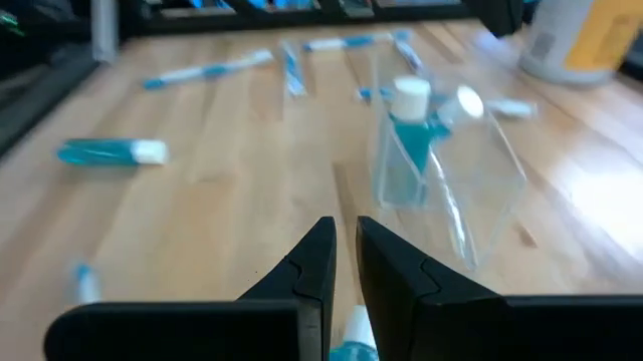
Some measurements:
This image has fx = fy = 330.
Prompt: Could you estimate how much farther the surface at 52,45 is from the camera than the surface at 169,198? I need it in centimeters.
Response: 32.6 centimetres

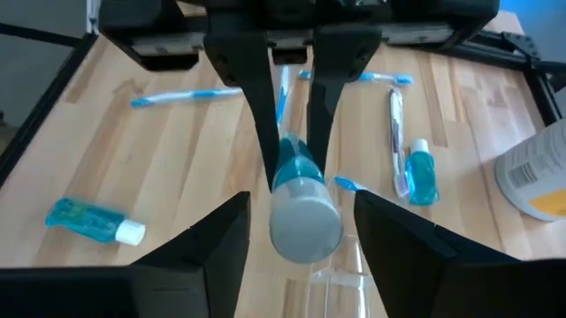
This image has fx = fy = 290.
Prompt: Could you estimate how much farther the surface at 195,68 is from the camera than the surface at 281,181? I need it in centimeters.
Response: 31.6 centimetres

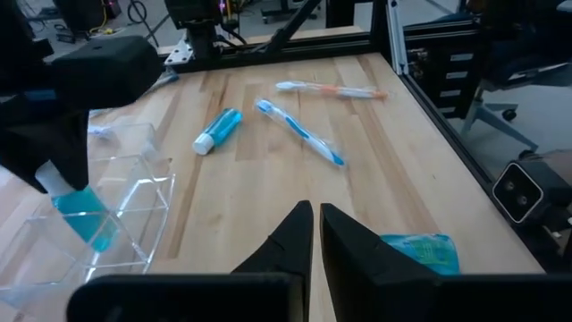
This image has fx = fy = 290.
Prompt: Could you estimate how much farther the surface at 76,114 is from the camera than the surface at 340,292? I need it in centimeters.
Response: 12.6 centimetres

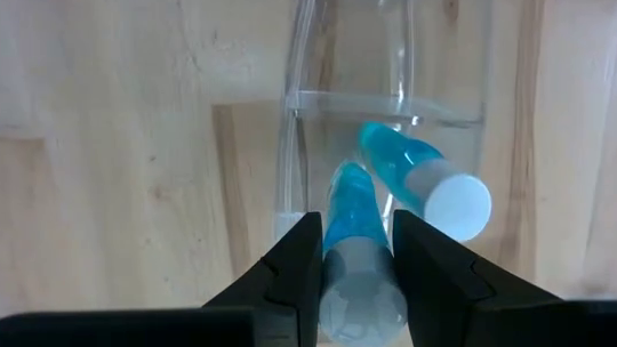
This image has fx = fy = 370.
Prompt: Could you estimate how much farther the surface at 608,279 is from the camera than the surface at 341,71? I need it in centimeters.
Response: 3.8 centimetres

